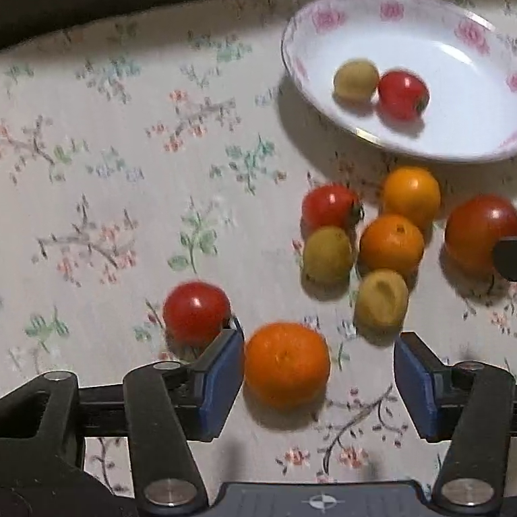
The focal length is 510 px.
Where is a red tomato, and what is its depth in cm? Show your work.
Position in the image: (329, 204)
Opposite edges: (302, 209), (361, 204)
Size in pixels = √((361 − 302)² + (209 − 204)²) = 59 px
Real size ≈ 2.9 cm
Distance = focal length × real size ÷ size in pixels = 510 × 2.9 ÷ 59 = 25.1 cm
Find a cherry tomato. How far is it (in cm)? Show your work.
Position in the image: (197, 307)
Opposite edges: (180, 341), (209, 284)
Size in pixels = √((209 − 180)² + (341 − 284)²) = 64 px
Real size ≈ 2.7 cm
Distance = focal length × real size ÷ size in pixels = 510 × 2.7 ÷ 64 = 21.5 cm
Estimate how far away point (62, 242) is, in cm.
23.3
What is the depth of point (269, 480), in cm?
18.5
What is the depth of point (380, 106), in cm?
31.9
